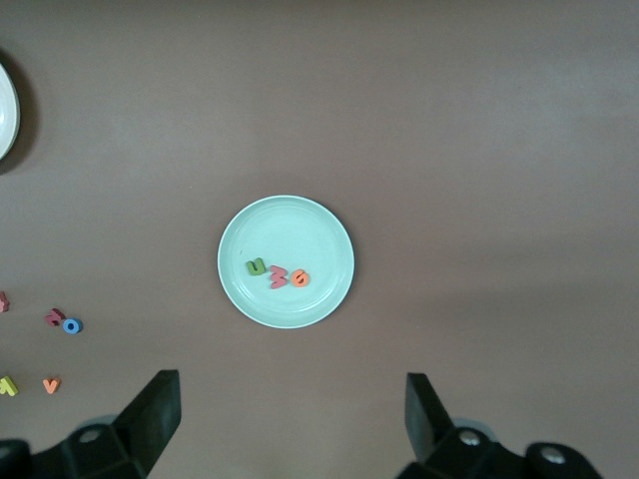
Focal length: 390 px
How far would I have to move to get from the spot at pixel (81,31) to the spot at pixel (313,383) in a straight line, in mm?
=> 624 millimetres.
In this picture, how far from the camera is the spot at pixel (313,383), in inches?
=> 24.4 inches.
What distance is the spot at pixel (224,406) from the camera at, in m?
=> 0.632 metres.
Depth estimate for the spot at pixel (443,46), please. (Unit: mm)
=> 527 millimetres.
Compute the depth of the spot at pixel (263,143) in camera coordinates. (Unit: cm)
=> 55.8 centimetres.
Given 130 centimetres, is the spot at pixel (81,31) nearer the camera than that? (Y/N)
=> Y.
